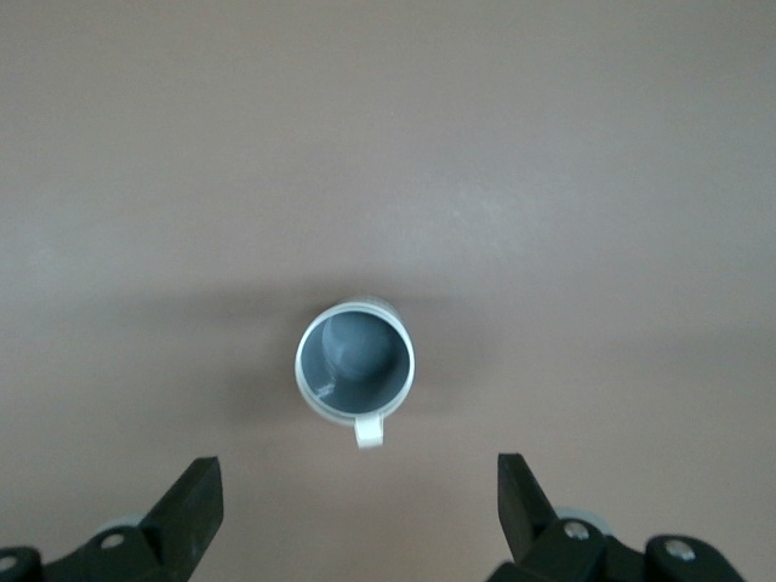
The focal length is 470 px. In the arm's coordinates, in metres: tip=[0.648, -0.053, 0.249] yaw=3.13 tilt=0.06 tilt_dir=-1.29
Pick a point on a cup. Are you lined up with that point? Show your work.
Cup: at (354, 364)
Where the gripper would land: (381, 345)
Offset right in the image ≈ -0.024 m
Offset up in the image ≈ -0.016 m
Image right, in the arm's axes = (cos(yaw), sin(yaw)) = (cos(3.13), sin(3.13)) = (-1.000, 0.012)
Image up, in the arm's axes = (-sin(yaw), cos(yaw)) = (-0.012, -1.000)
Move = offset right × image right + offset up × image up = -0.024 × (-1.000, 0.012) + (-0.016) × (-0.012, -1.000) = (0.024, 0.016) m
New position = tip + move = (0.648, -0.053) + (0.024, 0.016) = (0.672, -0.037) m
Distance to move = √(0.024² + 0.016²) = 0.029 m
Lined up (within 0.02 m)? 0.029 ≥ 0.02, so no
